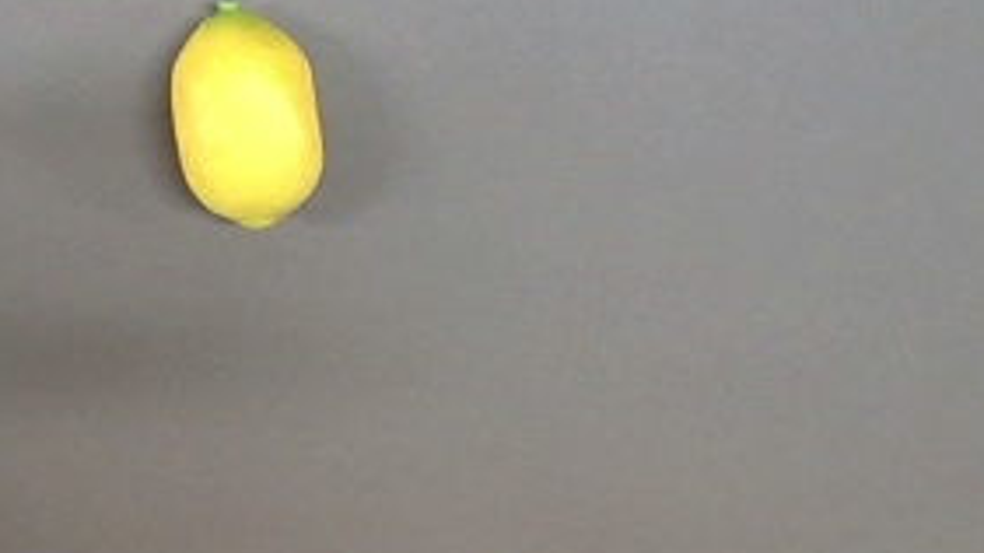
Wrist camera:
### Is the lemon too wide to grasp if the fingers open to 0.98 inches? True or false?
True

### right or left: to end up in the horizontal centre of the frame, which way does the lemon move?
Right

